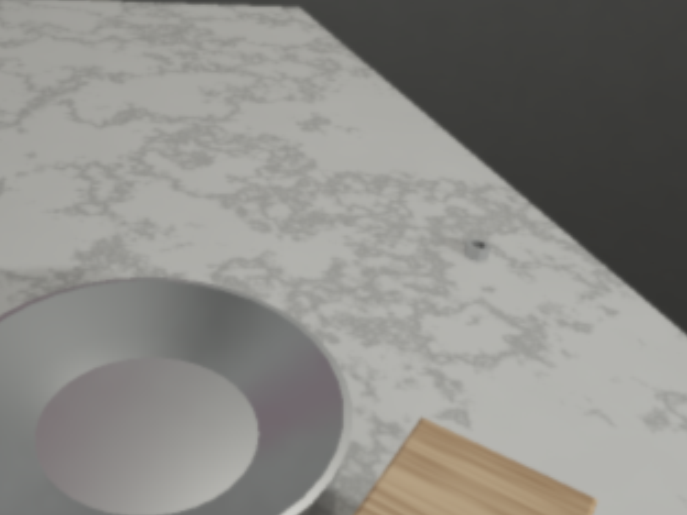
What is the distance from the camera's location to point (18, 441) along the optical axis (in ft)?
0.756

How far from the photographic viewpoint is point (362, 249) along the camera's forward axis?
401 millimetres

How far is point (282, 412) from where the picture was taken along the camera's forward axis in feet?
0.862

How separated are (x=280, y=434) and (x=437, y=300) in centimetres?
14.1

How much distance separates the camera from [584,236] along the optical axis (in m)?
1.893

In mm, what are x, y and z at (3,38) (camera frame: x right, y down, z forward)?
(-326, -210, 655)

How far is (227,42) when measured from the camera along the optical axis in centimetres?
73.7

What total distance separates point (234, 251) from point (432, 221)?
5.25 inches

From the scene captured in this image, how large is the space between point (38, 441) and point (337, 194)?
26.9 cm

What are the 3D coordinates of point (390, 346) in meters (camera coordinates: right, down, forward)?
(0.022, 0.042, 0.326)

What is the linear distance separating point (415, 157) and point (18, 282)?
30.8 cm

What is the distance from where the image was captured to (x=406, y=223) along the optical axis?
1.437 ft

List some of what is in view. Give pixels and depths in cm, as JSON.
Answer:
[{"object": "nut", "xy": [476, 249], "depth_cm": 40.7}, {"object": "plate", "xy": [139, 421], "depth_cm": 25.3}]

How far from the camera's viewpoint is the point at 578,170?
7.520 ft

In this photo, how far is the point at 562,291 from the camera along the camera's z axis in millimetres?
394
